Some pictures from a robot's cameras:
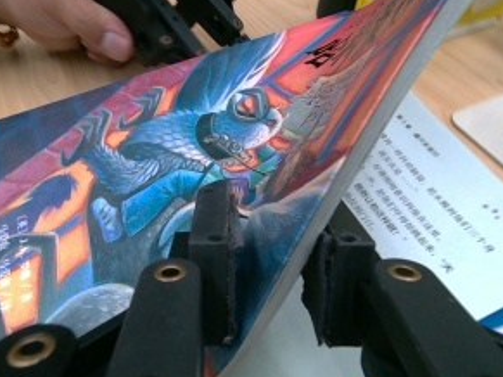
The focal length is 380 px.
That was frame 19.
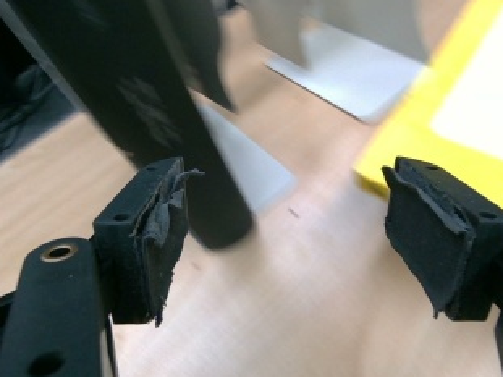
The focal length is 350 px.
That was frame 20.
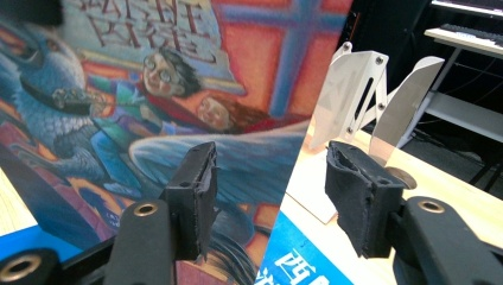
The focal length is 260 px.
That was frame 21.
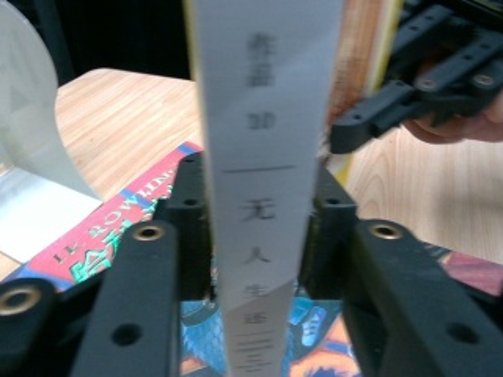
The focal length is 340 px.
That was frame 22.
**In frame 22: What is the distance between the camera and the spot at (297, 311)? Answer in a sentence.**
I'd say 0.178 m.

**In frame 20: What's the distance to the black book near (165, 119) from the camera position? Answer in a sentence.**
It's about 0.155 m away.

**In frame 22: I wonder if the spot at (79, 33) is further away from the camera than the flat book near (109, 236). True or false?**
true

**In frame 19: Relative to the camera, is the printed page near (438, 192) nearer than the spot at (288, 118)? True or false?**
false

